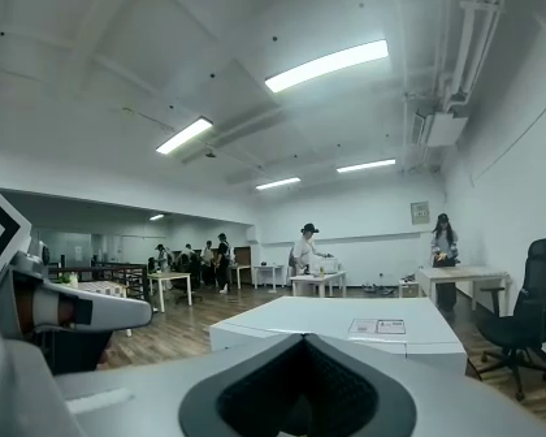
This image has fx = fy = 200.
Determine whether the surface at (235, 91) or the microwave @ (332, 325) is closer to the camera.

the microwave @ (332, 325)

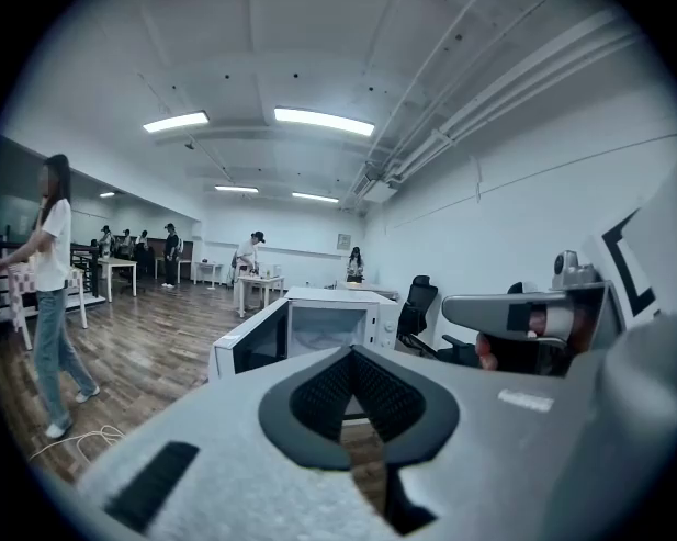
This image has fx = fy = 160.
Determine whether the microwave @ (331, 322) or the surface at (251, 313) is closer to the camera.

the microwave @ (331, 322)

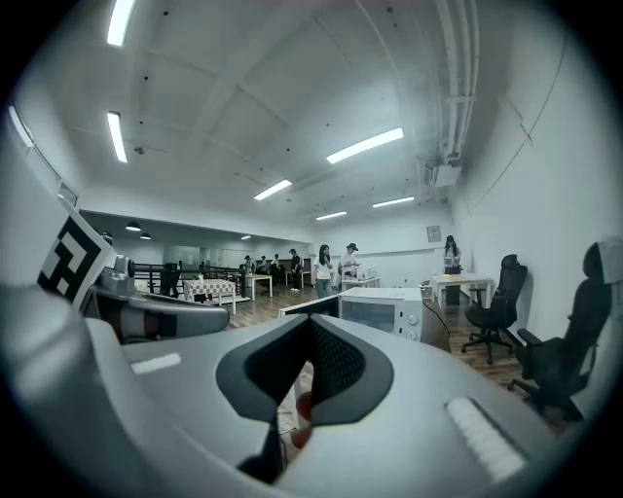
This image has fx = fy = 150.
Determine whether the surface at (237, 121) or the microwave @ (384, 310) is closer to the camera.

the microwave @ (384, 310)

